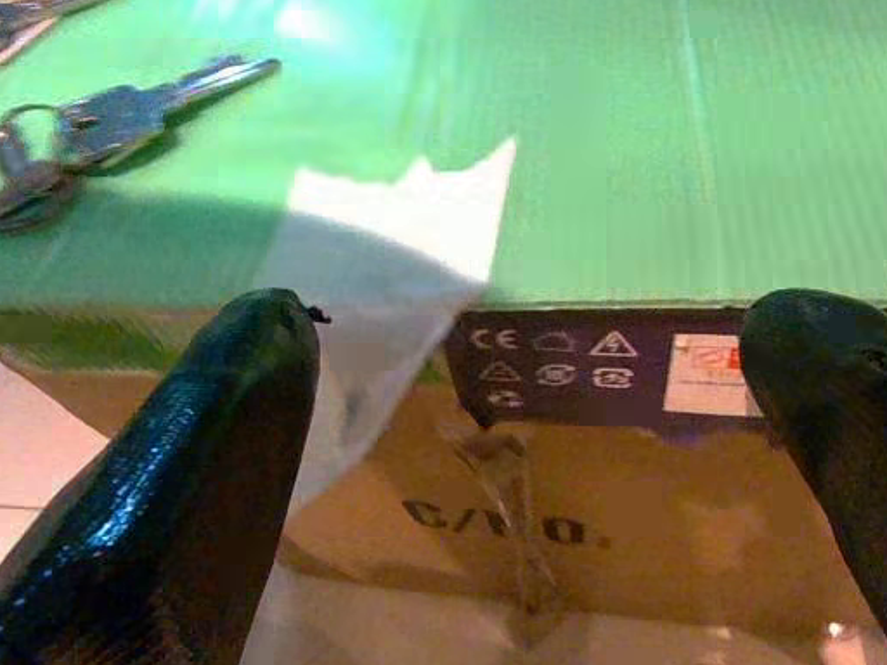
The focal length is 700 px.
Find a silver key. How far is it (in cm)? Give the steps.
Pixel: (104, 127)
Opposite edges: (58, 147), (279, 64)
Size in the image = √((279 - 58)² + (147 - 64)²) = 236 px
Actual size ≈ 5.2 cm
Distance = focal length × actual size / size in the image = 700 × 5.2 / 236 = 15.4 cm
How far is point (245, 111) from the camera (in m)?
0.16
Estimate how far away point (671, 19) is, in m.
0.16
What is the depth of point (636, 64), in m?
0.15
